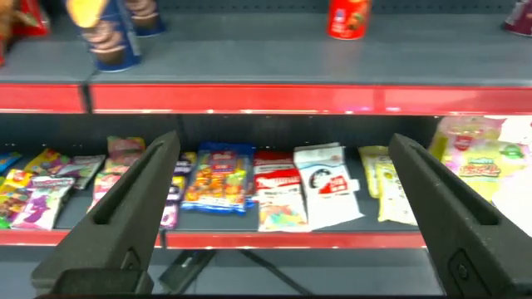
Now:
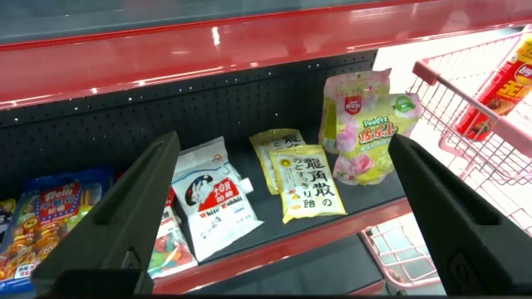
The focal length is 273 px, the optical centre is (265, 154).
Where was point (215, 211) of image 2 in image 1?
[329, 197]
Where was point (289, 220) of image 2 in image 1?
[384, 220]
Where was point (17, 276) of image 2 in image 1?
[199, 201]
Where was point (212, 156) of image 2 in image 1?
[330, 156]
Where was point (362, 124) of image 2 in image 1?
[466, 160]
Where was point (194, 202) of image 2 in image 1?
[314, 186]
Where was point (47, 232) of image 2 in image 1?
[216, 180]
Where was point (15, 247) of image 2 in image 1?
[197, 183]
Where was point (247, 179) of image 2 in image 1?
[355, 180]
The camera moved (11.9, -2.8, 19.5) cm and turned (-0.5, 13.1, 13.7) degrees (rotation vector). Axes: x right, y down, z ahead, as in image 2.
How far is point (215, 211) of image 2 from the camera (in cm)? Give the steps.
Same point in image 1: (329, 197)
Lens distortion: small
Without the rotation = (329, 197) rotated by (0.5, -13.1, -13.7) degrees = (274, 185)
Parallax in x = 274 - 215 = 59 px
Pixels from centre = 274 - 265 = 9 px
Depth = (focal length * move right - pixels from centre * move ahead) / parallax = (273 * 11.9 - 9 * 19.5) / 59 = (3248.7 - 175.5) / 59 = 3073.2 / 59 = 52.1 cm
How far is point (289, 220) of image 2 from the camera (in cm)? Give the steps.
Same point in image 1: (384, 220)
Lens distortion: small
Without the rotation = (384, 220) rotated by (0.5, -13.1, -13.7) degrees = (326, 192)
Parallax in x = 326 - 289 = 37 px
Pixels from centre = 326 - 265 = 61 px
Depth = (focal length * move right - pixels from centre * move ahead) / parallax = (273 * 11.9 - 61 * 19.5) / 37 = (3248.7 - 1189.5) / 37 = 2059.2 / 37 = 55.7 cm
